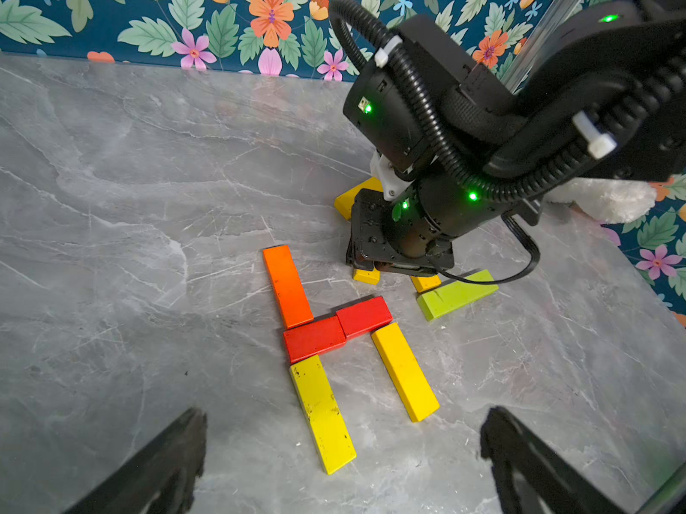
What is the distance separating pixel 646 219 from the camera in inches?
21.81

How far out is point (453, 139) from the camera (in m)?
0.152

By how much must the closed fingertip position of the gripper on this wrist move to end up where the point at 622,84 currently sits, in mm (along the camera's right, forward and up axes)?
(98, 6, 109)

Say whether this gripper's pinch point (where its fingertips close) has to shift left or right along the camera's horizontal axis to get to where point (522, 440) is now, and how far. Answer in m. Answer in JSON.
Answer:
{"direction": "right", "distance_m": 0.045}

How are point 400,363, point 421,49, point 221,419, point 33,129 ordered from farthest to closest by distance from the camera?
point 33,129 → point 400,363 → point 221,419 → point 421,49

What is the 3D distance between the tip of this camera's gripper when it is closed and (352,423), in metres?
0.203

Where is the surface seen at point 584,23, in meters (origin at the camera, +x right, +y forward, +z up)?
(0.090, 0.104, 0.081)

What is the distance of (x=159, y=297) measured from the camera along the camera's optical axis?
0.285 m

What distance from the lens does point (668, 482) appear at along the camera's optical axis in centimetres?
32.5

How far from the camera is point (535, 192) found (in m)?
0.135

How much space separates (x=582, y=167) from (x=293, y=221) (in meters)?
0.301

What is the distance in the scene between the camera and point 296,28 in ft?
1.614

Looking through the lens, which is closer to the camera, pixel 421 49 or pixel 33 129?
pixel 421 49

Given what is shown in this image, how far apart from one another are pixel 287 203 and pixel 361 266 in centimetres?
14.3

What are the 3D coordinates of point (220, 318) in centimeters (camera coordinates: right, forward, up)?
(-12.2, 29.0, -5.7)

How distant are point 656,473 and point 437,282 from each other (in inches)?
12.94

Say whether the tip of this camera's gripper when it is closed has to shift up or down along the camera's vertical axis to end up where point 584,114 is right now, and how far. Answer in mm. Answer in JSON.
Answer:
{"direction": "up", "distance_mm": 103}

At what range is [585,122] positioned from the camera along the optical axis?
10.9cm

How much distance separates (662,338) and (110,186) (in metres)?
0.806

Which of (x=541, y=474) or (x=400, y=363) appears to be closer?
(x=541, y=474)

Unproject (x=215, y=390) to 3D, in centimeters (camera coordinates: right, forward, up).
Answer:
(-11.2, 25.8, -11.1)

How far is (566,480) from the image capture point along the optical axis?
6.2 centimetres

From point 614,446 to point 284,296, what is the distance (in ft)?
1.385

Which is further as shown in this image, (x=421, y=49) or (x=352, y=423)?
(x=352, y=423)

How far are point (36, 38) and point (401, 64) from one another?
53.9cm

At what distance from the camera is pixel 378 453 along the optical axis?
26.6cm

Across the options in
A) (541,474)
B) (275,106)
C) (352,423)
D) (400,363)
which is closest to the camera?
(541,474)
